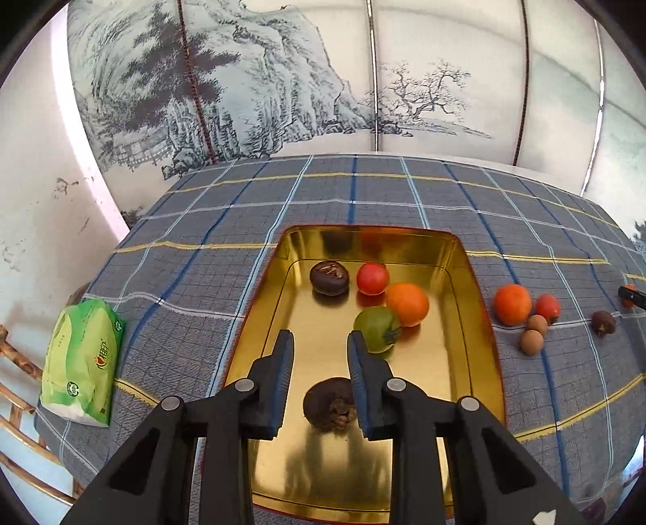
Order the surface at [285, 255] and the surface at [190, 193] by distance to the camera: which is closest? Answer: surface at [285, 255]
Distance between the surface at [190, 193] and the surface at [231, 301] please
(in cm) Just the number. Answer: 36.4
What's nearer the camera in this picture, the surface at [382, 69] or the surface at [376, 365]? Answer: surface at [376, 365]
